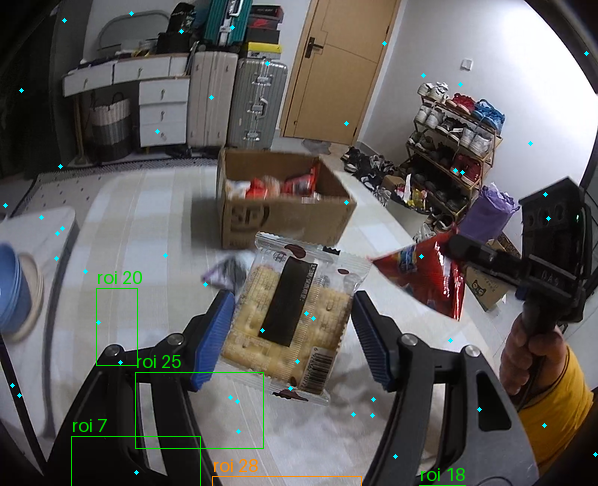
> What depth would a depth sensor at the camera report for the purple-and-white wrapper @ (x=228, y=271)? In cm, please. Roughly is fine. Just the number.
33
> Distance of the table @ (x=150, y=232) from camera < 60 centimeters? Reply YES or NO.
YES
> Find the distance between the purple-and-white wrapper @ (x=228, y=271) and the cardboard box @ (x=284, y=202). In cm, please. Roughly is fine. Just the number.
13
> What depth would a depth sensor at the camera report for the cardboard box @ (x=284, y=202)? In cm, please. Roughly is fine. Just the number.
35
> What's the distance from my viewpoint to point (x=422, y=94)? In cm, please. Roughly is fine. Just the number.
170
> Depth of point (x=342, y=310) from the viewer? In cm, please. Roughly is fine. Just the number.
11
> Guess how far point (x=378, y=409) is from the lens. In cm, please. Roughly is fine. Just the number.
22
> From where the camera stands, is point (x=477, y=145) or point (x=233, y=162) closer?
point (x=233, y=162)
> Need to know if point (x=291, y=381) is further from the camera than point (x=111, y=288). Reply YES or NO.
NO
